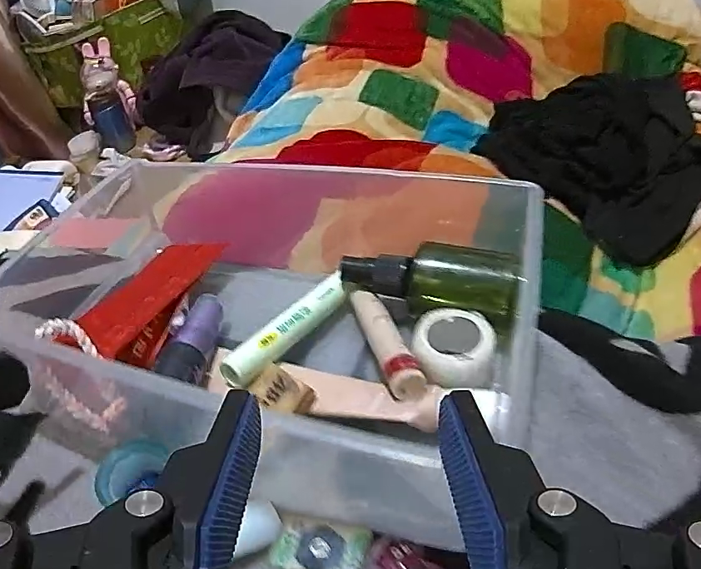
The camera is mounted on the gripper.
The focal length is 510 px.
closer: the point at (27, 544) or the point at (181, 82): point at (27, 544)
lens-to-point at (80, 215) distance (millimeters): 277
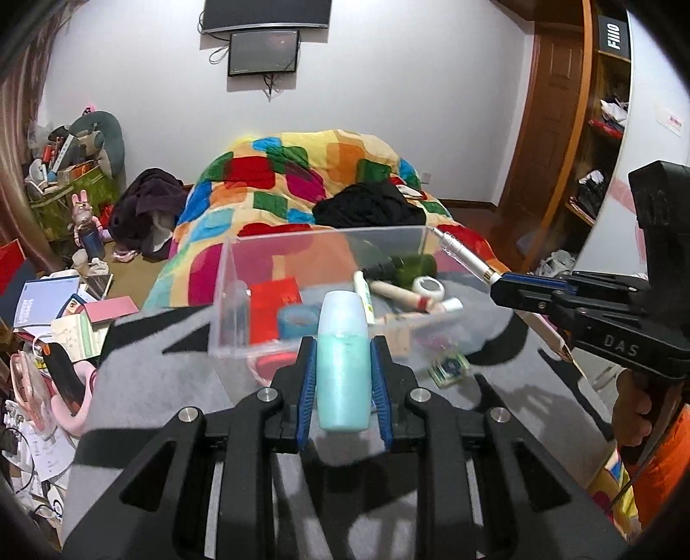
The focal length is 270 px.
closer: the point at (569, 212) or the point at (383, 464): point at (383, 464)
lens-to-point at (340, 118) distance (millimeters): 1497
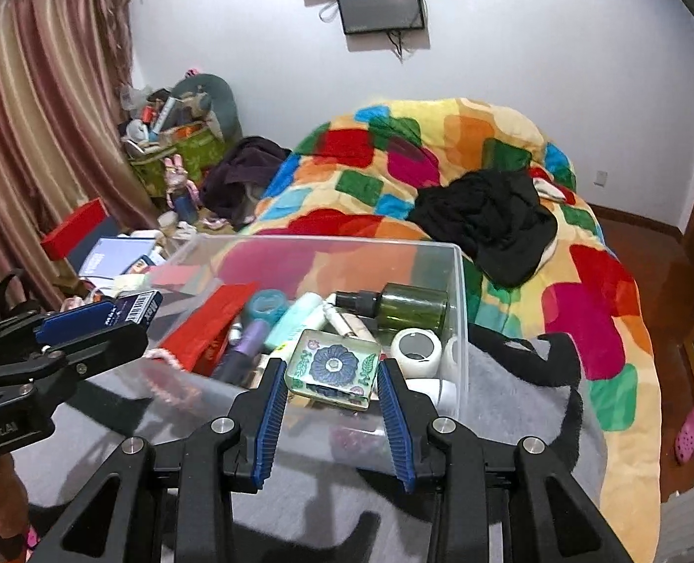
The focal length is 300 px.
closer: the point at (163, 164) or the point at (261, 155): point at (261, 155)
lens-to-point at (312, 194) distance (millimeters): 643
